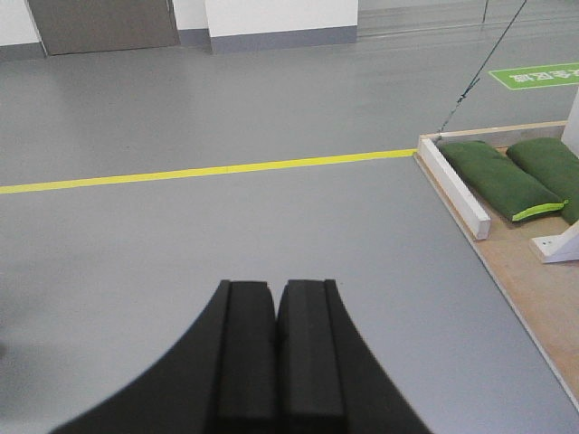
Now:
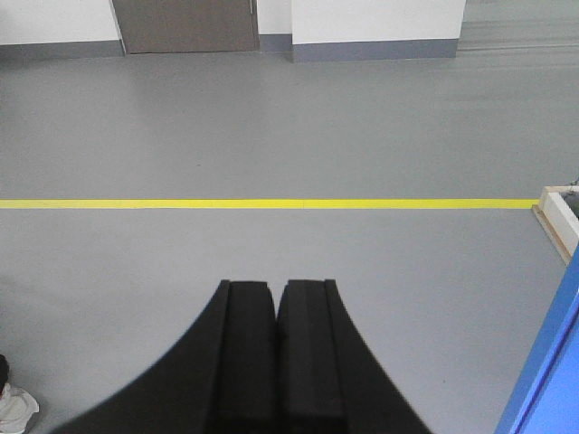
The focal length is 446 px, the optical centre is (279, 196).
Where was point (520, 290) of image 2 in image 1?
[401, 214]
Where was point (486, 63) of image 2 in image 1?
[382, 46]
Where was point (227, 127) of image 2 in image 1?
[153, 113]
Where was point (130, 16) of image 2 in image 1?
[49, 19]
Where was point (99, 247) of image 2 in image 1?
[38, 222]
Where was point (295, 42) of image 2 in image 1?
[212, 35]
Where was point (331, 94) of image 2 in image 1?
[248, 79]
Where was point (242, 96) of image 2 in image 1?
[166, 86]
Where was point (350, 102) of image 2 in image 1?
[265, 85]
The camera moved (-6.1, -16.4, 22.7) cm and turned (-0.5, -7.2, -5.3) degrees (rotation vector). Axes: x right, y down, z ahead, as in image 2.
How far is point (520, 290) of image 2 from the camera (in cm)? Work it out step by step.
In image 1: (401, 214)
Lens distortion: small
Without the rotation = (401, 214) rotated by (0.5, 7.2, 5.3) degrees = (461, 225)
Disparity in y = 225 − 290 = -65 px
Pixels from centre = 225 − 196 = 29 px
Depth = (focal length × move down − pixels from centre × move ahead) / disparity = (446 × (-16.4) − 29 × 22.7) / (-65) = (-7314.4 − 658.3) / (-65) = -7972.7 / (-65) = 122.7 cm
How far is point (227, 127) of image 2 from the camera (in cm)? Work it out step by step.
In image 1: (153, 113)
Lens distortion: small
Without the rotation = (153, 113) rotated by (0.5, 7.2, 5.3) degrees = (220, 103)
Disparity in y = 103 − 127 = -24 px
Pixels from centre = 103 − 196 = -93 px
Depth = (focal length × move down − pixels from centre × move ahead) / disparity = (446 × (-16.4) − (-93) × 22.7) / (-24) = (-7314.4 − (-2111.1)) / (-24) = -5203.3 / (-24) = 216.8 cm
